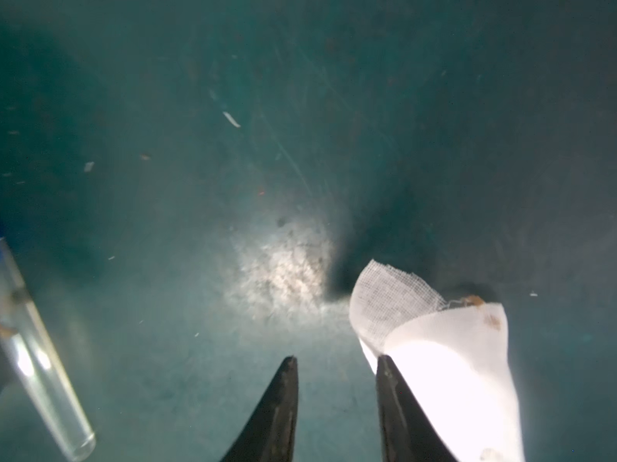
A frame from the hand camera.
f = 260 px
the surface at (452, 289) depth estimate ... 10 cm
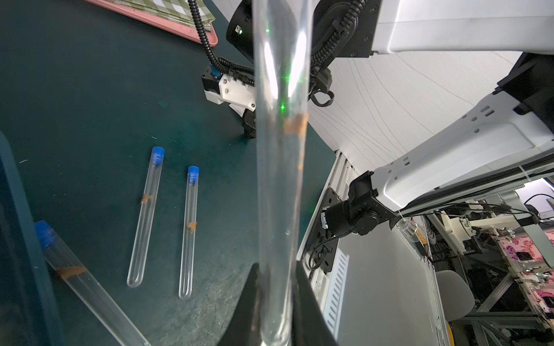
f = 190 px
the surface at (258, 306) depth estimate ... 7 cm
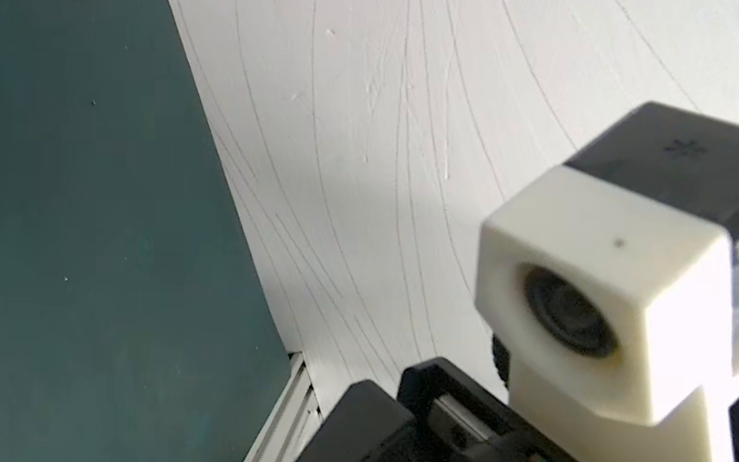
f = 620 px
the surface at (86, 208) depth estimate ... 42 cm
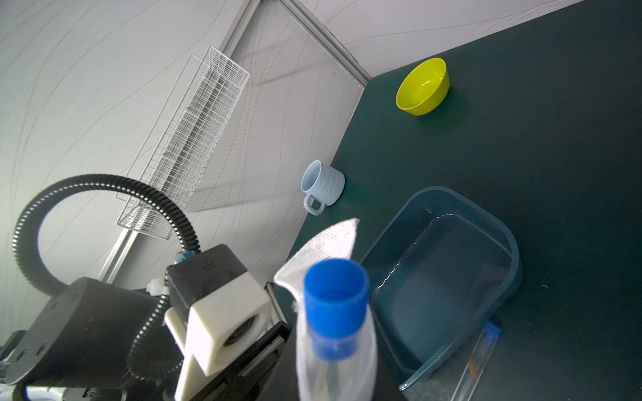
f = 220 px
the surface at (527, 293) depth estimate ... 26 cm
